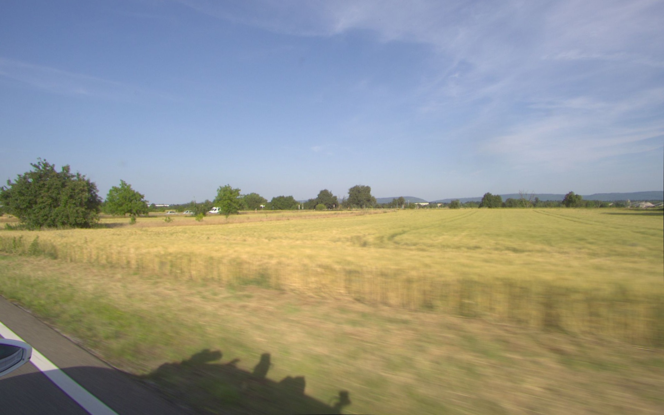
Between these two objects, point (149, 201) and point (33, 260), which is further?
point (149, 201)

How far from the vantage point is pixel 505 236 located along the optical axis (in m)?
18.2

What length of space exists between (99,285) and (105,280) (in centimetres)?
103

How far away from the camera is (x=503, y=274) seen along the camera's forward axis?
19.4 feet

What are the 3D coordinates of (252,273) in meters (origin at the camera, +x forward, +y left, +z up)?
(7.67, 1.80, -1.30)

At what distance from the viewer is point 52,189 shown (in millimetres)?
27862

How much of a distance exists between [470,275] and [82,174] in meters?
33.6

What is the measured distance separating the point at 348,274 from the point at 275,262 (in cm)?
175

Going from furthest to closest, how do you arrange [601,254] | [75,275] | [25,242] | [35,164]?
1. [35,164]
2. [25,242]
3. [601,254]
4. [75,275]

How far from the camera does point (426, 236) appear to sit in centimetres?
1837

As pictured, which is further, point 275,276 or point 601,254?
point 601,254

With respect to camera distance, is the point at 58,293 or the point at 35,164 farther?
the point at 35,164

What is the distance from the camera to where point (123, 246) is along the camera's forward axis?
447 inches

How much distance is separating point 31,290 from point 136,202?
72.8m

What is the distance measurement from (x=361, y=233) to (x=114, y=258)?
1384cm

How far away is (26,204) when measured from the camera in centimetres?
2596

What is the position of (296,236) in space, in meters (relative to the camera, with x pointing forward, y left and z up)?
(19.20, 2.02, -1.22)

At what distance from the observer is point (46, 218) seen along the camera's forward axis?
88.2 ft

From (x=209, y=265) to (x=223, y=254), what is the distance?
427mm

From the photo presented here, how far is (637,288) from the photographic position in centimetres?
459

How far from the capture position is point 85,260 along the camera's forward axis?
11580mm

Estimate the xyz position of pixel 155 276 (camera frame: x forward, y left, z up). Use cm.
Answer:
(864, 450, -154)

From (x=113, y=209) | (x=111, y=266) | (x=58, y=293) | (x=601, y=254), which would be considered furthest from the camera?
(x=113, y=209)
